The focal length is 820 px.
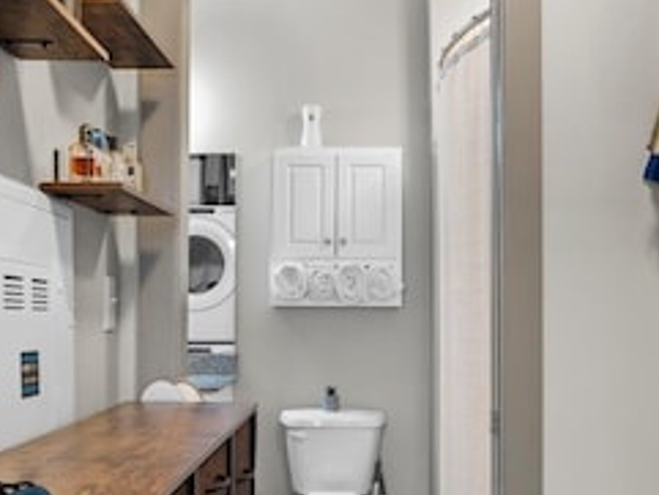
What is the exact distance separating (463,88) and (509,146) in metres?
0.72

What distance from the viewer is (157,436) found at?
141 centimetres

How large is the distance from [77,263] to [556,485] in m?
1.29

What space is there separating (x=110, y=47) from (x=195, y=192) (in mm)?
1925

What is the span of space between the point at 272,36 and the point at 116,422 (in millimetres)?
2609

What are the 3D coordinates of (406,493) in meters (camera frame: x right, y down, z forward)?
(0.35, 1.12, 3.63)

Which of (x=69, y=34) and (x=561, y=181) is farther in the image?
(x=561, y=181)

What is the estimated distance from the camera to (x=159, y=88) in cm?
217

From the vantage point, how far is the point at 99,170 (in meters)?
1.65

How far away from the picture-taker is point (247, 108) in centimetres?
386

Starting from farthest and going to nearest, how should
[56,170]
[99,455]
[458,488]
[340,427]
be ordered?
1. [340,427]
2. [458,488]
3. [56,170]
4. [99,455]

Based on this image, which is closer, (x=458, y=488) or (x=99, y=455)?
(x=99, y=455)

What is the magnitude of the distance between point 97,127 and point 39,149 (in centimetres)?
36

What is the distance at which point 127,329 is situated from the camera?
83.2 inches

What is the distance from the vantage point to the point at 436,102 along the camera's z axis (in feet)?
10.5

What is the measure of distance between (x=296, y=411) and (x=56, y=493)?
103 inches

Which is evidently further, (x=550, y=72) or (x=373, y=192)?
(x=373, y=192)

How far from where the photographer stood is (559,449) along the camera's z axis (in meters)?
2.06

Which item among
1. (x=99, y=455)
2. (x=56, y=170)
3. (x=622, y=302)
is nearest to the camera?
(x=99, y=455)

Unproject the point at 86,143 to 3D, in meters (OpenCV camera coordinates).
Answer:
(-0.48, -0.20, 1.67)

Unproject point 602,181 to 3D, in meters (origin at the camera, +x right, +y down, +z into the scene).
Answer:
(0.71, -0.16, 2.12)

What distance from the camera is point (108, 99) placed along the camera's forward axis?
80.8 inches

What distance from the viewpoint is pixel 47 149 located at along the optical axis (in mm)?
1627
